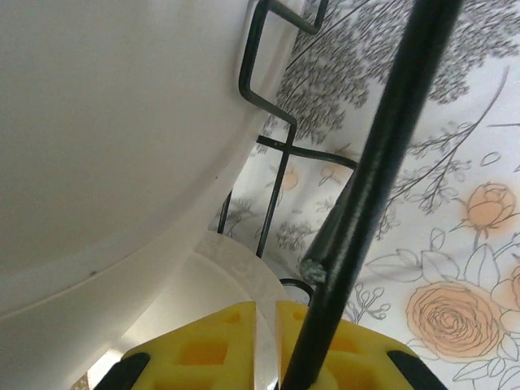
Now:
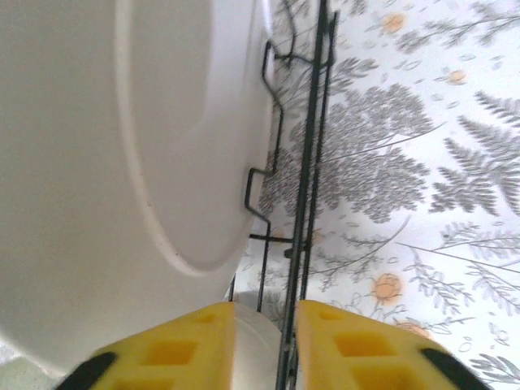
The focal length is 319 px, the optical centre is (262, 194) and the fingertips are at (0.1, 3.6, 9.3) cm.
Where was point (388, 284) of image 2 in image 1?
[492, 202]
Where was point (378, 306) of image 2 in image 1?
[479, 242]
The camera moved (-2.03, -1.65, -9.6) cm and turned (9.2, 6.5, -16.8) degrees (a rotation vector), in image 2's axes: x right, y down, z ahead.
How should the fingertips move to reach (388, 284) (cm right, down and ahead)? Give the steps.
Match in image 1: (492, 202)
Lens distortion: small
Corrected for the turn = (492, 202) rotated by (-9.2, -6.5, 16.8) degrees = (429, 310)
Parallax in x = 429 - 388 = 41 px
Pixels from centre = 429 - 262 = 167 px
Depth = (focal length · move right - pixels from centre · move ahead) / parallax = (319 · (-2.03) - 167 · (-9.6)) / 41 = (-647.57 - (-1603.2)) / 41 = 955.63 / 41 = 23.3 cm
Right of the camera = (x - centre x) · depth / focal length = (388 - 262) · 23.3 / 319 = 9.2 cm
Down from the camera = (y - centre y) · depth / focal length = (284 - 194) · 23.3 / 319 = 6.6 cm
Offset = (right, down, depth) - fingertips = (9.2, 6.6, 23.3) - (0.1, 3.6, 9.3) = (9.1, 3.0, 14.0) cm
Is that point where the fingertips would close? no
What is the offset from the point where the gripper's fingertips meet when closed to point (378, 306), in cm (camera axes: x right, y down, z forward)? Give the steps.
Match in image 1: (479, 242)
Lens distortion: small
Corrected for the turn = (479, 242) rotated by (-9.2, -6.5, 16.8) degrees = (410, 346)
Parallax in y = 346 - 306 = 40 px
Pixels from centre = 346 - 194 = 152 px
Depth = (focal length · move down - pixels from centre · move ahead) / parallax = (319 · (-1.65) - 152 · (-9.6)) / 40 = (-526.35 - (-1459.2)) / 40 = 932.85 / 40 = 23.3 cm
Right of the camera = (x - centre x) · depth / focal length = (378 - 262) · 23.3 / 319 = 8.5 cm
Down from the camera = (y - centre y) · depth / focal length = (306 - 194) · 23.3 / 319 = 8.2 cm
Offset = (right, down, depth) - fingertips = (8.5, 8.2, 23.3) - (0.1, 3.6, 9.3) = (8.4, 4.6, 14.0) cm
Is that point where the fingertips would close? no
